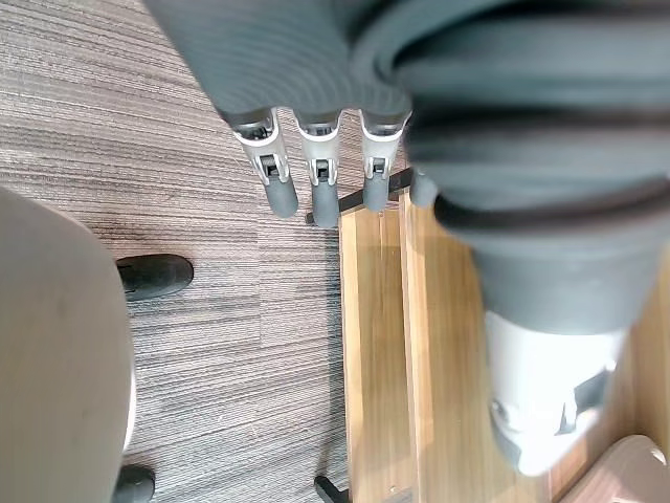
I wonder if pixel [92, 430] is further away from the camera than pixel [404, 449]. (yes/no) -> no
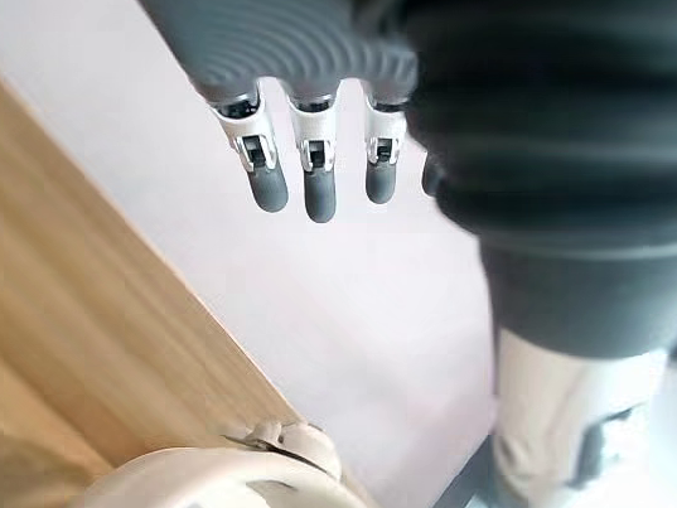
I wonder if pixel [44, 177] is further away from the camera than pixel [565, 446]. (yes/no) -> yes
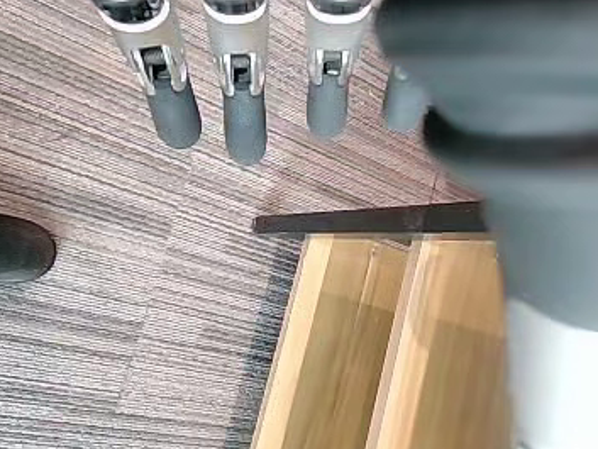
I wonder if pixel [336, 360] is further away from the camera than pixel [442, 238]. (yes/no) -> yes
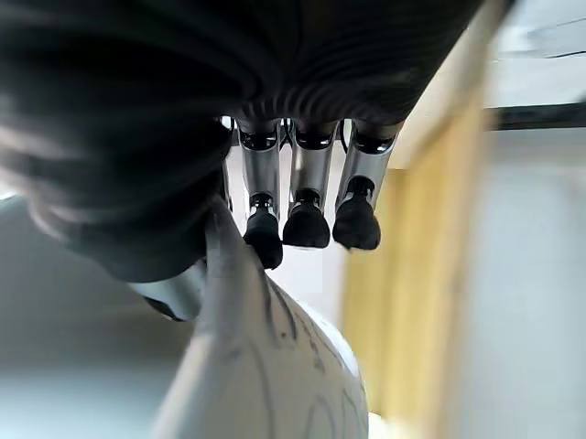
I wonder if pixel [32, 355] is further away from the camera than pixel [219, 303]. (yes/no) -> yes
